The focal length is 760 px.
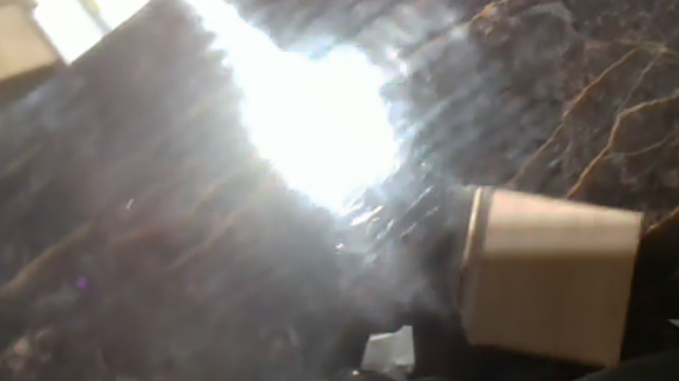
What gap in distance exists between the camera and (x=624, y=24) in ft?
1.084

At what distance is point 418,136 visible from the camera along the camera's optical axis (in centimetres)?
33.7

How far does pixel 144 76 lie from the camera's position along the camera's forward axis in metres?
0.345

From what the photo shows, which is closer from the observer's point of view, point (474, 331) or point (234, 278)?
point (474, 331)

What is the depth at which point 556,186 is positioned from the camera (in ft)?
1.095

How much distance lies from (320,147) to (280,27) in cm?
5.7

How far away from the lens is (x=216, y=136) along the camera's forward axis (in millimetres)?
343

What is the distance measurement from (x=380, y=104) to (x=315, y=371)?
123mm

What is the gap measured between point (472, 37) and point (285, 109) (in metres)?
0.090

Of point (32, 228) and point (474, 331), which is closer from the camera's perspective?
point (474, 331)

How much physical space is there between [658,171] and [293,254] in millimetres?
168

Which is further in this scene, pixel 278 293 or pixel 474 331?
pixel 278 293

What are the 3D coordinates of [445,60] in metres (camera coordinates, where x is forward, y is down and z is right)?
(0.336, -0.058, 0.048)

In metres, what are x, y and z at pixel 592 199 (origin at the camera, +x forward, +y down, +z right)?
(0.333, 0.004, 0.114)

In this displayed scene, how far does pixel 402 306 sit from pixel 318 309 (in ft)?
0.123

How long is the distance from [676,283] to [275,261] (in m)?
0.180

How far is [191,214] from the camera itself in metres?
0.344

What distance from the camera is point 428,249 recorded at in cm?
33.8

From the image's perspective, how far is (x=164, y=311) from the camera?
0.346 meters

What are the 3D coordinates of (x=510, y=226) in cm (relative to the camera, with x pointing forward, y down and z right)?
(23.9, 1.2, 5.5)

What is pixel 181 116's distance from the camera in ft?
1.129
